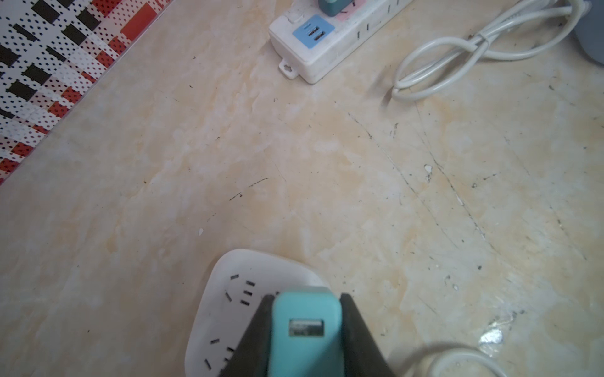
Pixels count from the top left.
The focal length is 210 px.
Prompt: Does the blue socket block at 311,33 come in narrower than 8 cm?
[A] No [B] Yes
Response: [B] Yes

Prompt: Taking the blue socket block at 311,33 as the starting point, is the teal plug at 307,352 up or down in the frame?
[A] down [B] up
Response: [A] down

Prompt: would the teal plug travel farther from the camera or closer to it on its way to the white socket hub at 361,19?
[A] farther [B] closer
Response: [A] farther

